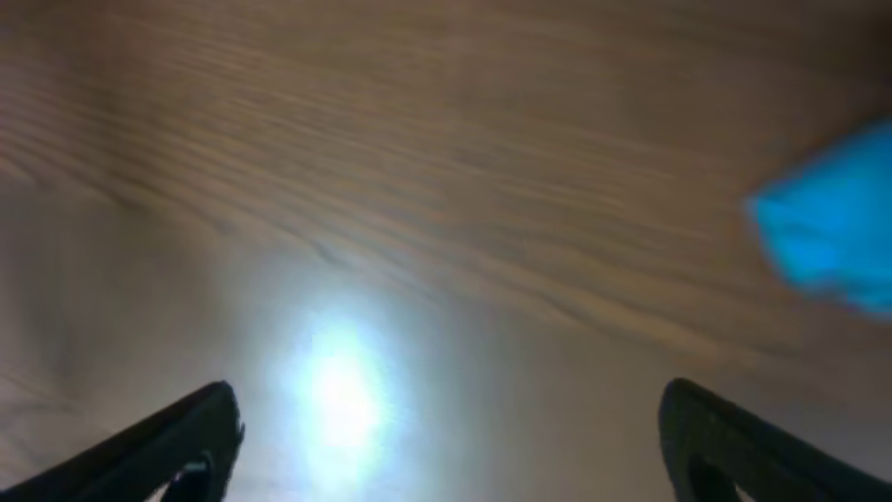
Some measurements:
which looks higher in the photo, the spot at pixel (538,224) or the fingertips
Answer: The spot at pixel (538,224).
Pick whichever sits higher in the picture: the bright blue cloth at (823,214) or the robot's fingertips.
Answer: The bright blue cloth at (823,214).
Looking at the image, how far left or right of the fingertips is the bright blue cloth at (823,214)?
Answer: 8.6in right.
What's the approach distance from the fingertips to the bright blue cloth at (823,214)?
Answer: ~6.8in.
